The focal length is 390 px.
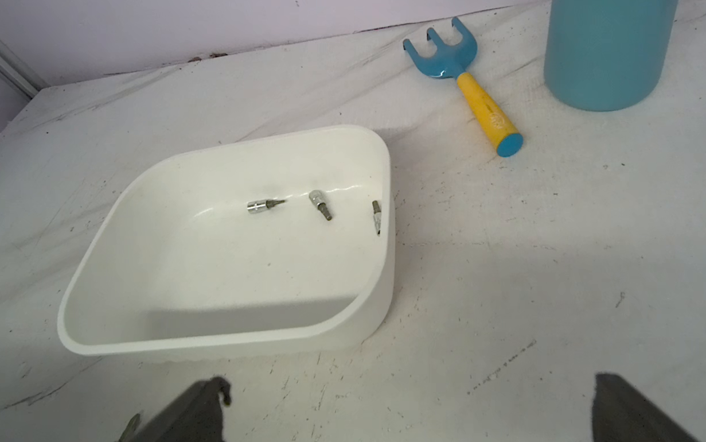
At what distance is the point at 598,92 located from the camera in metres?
0.299

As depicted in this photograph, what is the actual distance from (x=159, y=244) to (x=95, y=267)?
0.060 meters

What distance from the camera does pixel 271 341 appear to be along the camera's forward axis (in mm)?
240

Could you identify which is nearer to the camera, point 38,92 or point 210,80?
point 210,80

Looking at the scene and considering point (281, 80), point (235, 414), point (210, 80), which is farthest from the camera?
point (210, 80)

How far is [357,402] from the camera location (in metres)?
0.271

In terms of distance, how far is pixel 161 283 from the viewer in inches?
14.96

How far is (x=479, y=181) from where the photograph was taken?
1.068 feet

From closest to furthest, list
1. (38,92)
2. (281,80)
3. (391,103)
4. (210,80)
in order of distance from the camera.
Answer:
1. (391,103)
2. (281,80)
3. (210,80)
4. (38,92)

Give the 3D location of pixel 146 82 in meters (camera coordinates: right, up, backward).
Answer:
(-0.313, 0.202, -0.623)

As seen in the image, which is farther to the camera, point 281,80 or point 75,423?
point 281,80

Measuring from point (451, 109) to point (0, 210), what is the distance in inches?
22.47

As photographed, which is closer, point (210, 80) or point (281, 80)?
point (281, 80)

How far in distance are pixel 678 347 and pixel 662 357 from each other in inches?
0.45

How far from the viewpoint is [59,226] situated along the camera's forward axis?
489 millimetres

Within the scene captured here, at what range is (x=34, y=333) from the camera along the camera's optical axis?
1.339 feet

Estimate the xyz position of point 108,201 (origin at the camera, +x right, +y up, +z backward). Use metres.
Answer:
(-0.277, 0.025, -0.486)

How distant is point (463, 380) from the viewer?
0.829 ft

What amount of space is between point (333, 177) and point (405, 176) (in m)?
0.067

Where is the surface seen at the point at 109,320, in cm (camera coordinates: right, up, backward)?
(-18.7, -6.9, -33.9)

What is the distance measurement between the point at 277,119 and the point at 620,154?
364 mm

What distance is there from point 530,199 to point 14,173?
0.673 m

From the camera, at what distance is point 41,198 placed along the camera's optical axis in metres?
0.533
